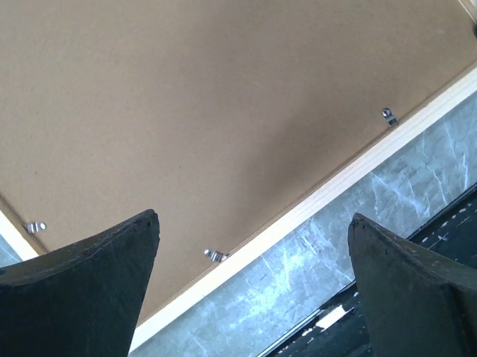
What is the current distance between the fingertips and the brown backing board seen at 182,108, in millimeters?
171
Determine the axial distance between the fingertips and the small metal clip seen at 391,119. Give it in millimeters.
135
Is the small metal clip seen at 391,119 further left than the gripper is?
No.
